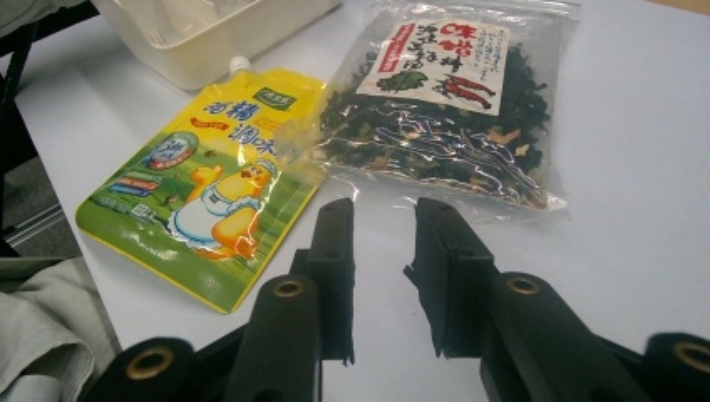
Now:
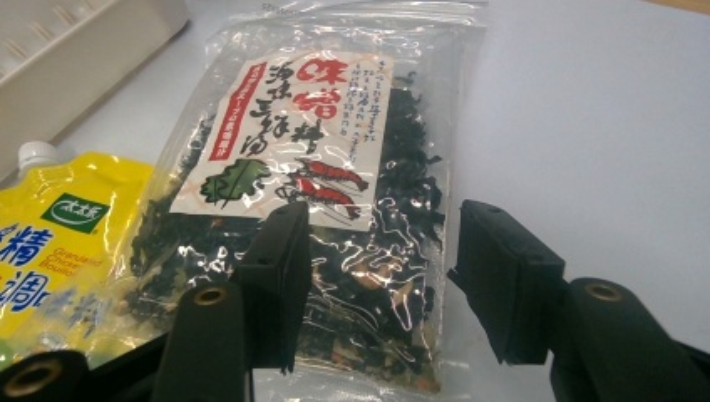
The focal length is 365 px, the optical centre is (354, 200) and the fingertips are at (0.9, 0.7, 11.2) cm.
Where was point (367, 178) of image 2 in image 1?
[494, 90]
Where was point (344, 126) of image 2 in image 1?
[476, 62]
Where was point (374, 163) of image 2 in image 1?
[499, 83]
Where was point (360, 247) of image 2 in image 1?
[492, 122]
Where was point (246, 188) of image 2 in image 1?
[411, 85]
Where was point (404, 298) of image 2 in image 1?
[523, 153]
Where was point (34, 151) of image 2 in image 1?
[242, 62]
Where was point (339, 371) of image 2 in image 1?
[474, 192]
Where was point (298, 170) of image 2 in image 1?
[447, 79]
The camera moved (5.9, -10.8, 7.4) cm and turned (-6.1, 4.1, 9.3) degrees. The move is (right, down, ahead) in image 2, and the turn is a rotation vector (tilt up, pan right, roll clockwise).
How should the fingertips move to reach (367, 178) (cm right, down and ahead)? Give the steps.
In image 1: (494, 90)
Lens distortion: small
With the camera's turn undone = (494, 90) rotated by (6.1, -4.1, -9.3) degrees = (447, 29)
Shift in y = 29 - 178 = -149 px
Pixels from centre = 29 - 200 = -171 px
Depth = (focal length * move down - pixels from centre * move ahead) / shift = (365 * (-10.8) - (-171) * 7.4) / (-149) = (-3942 - (-1265.4)) / (-149) = -2676.6 / (-149) = 18.0 cm
Right of the camera = (x - centre x) * depth / focal length = (367 - 354) * 18.0 / 365 = 0.6 cm
Down from the camera = (y - centre y) * depth / focal length = (178 - 200) * 18.0 / 365 = -1.1 cm
Offset = (right, down, depth) - fingertips = (0.6, -1.1, 18.0) - (0.9, 0.7, 11.2) = (-0.3, -1.8, 6.8) cm
Between the fingers? no
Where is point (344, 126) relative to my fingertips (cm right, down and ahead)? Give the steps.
In image 1: (476, 62)
Lens distortion: small
With the camera's turn undone = (476, 62) rotated by (6.1, -4.1, -9.3) degrees = (425, 2)
Shift in y = 2 - 126 = -124 px
Pixels from centre = 2 - 200 = -198 px
Depth = (focal length * move down - pixels from centre * move ahead) / shift = (365 * (-10.8) - (-198) * 7.4) / (-124) = (-3942 - (-1465.2)) / (-124) = -2476.8 / (-124) = 20.0 cm
Right of the camera = (x - centre x) * depth / focal length = (344 - 354) * 20.0 / 365 = -0.5 cm
Down from the camera = (y - centre y) * depth / focal length = (126 - 200) * 20.0 / 365 = -4.1 cm
Offset = (right, down, depth) - fingertips = (-0.5, -4.1, 20.0) - (0.9, 0.7, 11.2) = (-1.4, -4.8, 8.8) cm
Between the fingers? no
